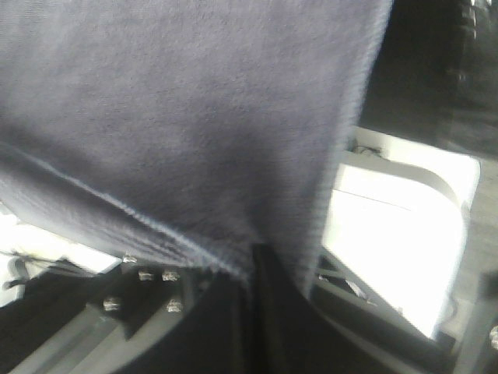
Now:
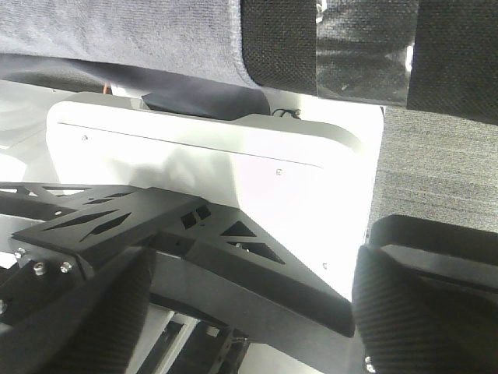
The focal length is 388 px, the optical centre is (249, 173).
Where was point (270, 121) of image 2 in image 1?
[358, 159]
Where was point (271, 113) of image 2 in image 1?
[353, 149]
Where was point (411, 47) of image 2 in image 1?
out of view
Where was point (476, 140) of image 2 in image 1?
out of view
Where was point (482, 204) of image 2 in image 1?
out of view
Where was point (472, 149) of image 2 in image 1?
out of view
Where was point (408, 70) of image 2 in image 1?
out of view
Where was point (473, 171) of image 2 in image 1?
out of view
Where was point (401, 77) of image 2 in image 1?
out of view
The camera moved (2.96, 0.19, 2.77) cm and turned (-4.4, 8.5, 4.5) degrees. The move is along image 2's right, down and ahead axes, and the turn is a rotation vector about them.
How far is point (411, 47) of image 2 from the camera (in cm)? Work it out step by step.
Match in image 1: out of view, so can't triangulate
Estimated depth: about 18.3 cm
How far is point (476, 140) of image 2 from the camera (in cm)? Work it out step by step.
Match in image 1: out of view, so can't triangulate
Estimated depth: about 114.7 cm
